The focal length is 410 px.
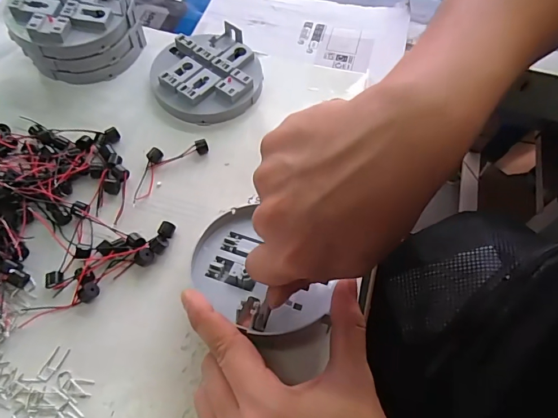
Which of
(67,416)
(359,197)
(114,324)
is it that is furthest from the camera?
(114,324)

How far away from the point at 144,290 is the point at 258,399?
135mm

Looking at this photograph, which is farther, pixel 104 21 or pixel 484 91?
pixel 104 21

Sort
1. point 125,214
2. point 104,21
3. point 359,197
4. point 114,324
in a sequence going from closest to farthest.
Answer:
point 359,197 → point 114,324 → point 125,214 → point 104,21

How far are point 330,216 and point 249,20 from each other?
32.7cm

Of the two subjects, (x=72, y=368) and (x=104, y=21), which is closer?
(x=72, y=368)

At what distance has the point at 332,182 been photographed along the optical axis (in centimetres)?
19.8

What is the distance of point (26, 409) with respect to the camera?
0.843 ft

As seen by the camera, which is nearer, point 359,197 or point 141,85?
point 359,197

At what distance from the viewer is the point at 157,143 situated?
361 mm

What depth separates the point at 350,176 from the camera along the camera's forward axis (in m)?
0.20

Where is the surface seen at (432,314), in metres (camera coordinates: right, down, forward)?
(0.148, 0.102, 0.394)

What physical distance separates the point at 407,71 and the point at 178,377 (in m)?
0.23

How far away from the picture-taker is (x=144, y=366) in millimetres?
274

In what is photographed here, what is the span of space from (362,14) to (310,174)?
12.78 inches

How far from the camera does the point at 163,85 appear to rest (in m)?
0.38

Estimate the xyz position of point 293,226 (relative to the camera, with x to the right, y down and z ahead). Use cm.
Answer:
(0.7, 0.9, 20.3)

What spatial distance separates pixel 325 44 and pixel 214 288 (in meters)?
0.29

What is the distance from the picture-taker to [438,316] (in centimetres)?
39.1

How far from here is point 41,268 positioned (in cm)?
30.1

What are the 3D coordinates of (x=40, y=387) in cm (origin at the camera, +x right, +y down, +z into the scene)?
(-15.4, 11.5, 26.3)

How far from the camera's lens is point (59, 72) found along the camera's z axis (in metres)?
0.38

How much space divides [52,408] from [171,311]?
91 mm
